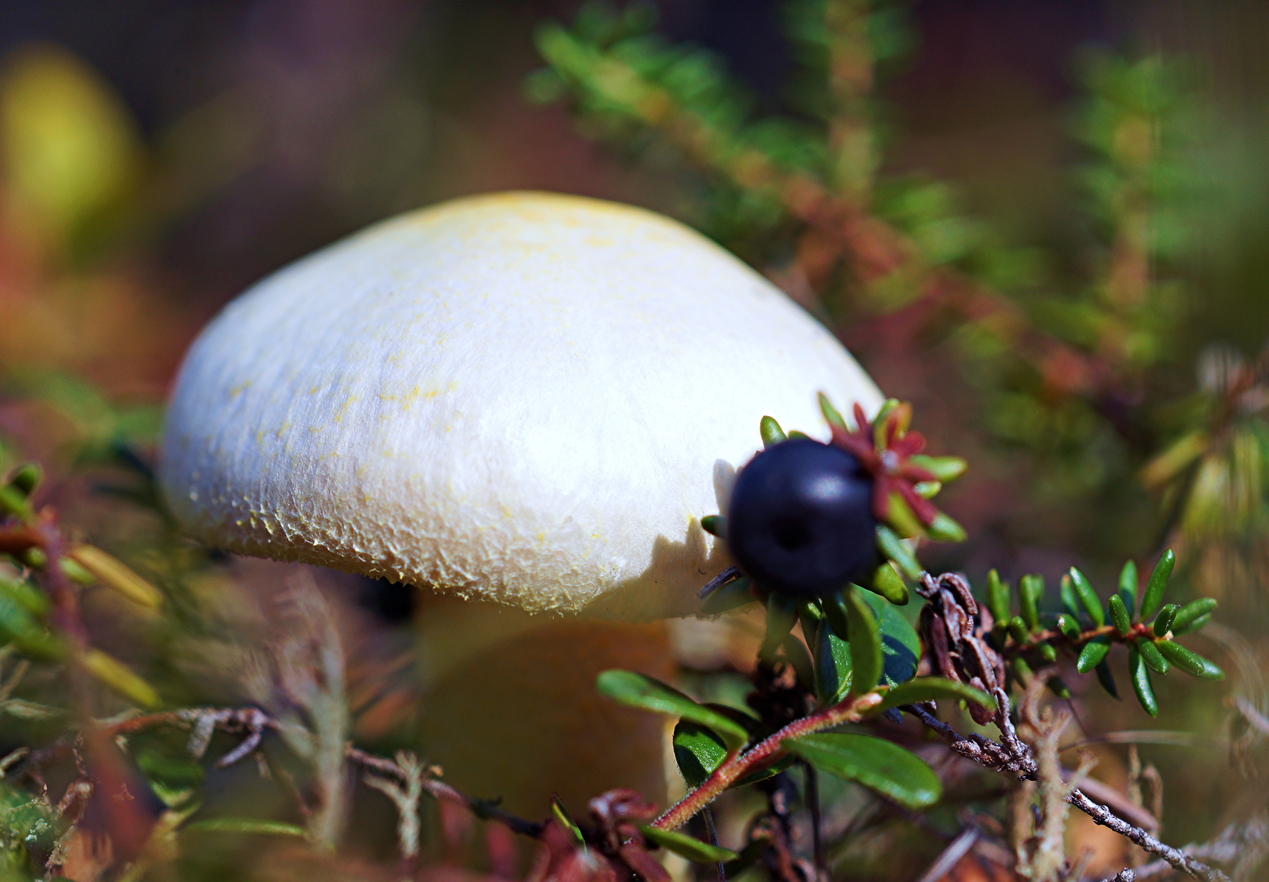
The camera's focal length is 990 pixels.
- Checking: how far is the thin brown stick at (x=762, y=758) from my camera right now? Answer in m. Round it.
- 0.05 meters
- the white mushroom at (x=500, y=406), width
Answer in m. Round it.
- 0.04 meters
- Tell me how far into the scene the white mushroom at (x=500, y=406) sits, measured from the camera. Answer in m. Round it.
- 0.06 meters
